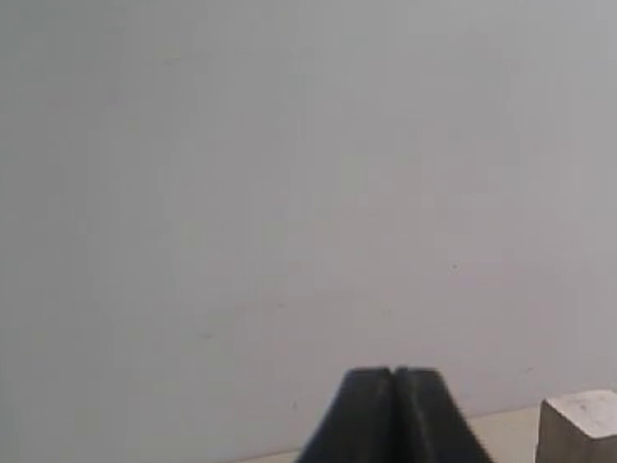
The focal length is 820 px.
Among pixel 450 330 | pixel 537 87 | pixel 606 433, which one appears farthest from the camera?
pixel 450 330

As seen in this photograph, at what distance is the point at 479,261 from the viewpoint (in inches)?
30.56

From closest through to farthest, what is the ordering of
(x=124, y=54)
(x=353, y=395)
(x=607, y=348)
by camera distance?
(x=353, y=395), (x=124, y=54), (x=607, y=348)

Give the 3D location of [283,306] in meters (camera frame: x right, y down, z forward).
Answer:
(-0.022, 0.066, 0.728)

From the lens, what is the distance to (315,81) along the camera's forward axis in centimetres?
67.3

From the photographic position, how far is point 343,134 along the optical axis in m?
0.70

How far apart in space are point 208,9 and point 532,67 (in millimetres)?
295

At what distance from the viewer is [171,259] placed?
2.251 ft

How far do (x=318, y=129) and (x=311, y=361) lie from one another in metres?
0.21

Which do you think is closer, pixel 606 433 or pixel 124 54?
pixel 606 433

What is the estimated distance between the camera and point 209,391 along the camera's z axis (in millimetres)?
733

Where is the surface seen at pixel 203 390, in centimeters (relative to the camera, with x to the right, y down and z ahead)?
(-9.0, 13.7, 73.0)

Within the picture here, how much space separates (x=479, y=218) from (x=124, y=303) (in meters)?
0.32

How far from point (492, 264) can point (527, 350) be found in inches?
4.33

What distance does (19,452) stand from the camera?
0.70m

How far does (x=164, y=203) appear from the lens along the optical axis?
67.0cm

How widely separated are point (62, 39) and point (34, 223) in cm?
13.9

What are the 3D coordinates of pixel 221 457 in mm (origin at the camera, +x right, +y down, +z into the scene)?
(-76, 202, 757)

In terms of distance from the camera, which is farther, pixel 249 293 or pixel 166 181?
pixel 249 293

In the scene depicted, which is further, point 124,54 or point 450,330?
point 450,330

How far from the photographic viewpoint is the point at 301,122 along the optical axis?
2.235 ft

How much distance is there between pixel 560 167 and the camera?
2.530ft

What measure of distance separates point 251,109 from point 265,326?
19.2 centimetres
